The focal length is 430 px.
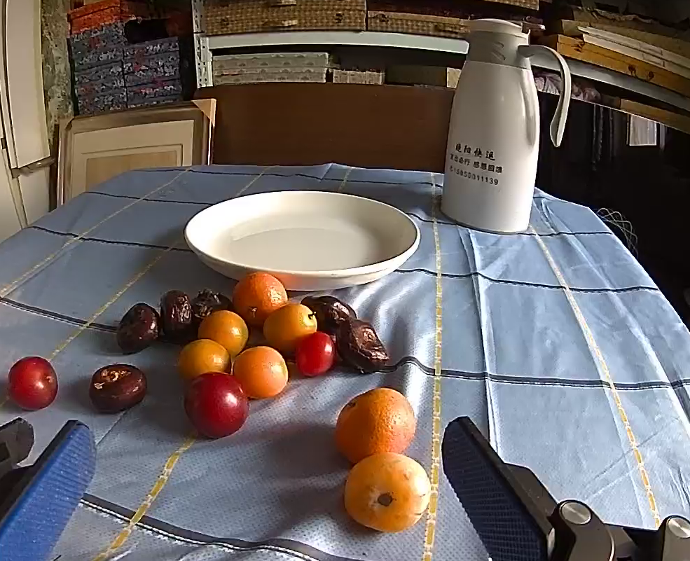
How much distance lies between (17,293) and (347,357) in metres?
0.368

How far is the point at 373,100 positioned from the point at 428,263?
98.4 centimetres

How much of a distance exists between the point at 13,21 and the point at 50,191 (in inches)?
28.63

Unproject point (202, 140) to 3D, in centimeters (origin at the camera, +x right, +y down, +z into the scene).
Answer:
(-45.7, -46.9, 131.6)

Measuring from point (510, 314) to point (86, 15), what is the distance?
1.811 m

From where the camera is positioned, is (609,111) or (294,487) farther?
(609,111)

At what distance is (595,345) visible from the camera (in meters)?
0.351

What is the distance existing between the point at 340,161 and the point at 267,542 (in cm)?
129.9

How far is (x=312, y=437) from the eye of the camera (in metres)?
0.254

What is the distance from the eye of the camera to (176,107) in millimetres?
1305

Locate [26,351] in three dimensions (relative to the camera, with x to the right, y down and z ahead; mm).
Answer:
(-273, 60, 296)

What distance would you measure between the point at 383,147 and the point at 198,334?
45.33 inches

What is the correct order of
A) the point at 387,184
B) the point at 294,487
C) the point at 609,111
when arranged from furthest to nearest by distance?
the point at 609,111, the point at 387,184, the point at 294,487

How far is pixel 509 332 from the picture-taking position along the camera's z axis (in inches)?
14.52

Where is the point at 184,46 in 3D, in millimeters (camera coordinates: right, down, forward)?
(-543, -861, 1319)

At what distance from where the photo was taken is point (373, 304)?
397mm

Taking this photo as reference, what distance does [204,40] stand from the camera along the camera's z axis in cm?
124.7

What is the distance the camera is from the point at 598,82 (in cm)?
122.1

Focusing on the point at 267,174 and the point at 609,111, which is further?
the point at 609,111

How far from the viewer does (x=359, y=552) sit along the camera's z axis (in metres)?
0.185

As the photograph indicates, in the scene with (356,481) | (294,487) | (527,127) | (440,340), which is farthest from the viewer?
(527,127)

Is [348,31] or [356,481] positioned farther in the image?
[348,31]

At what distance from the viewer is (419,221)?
23.62 inches
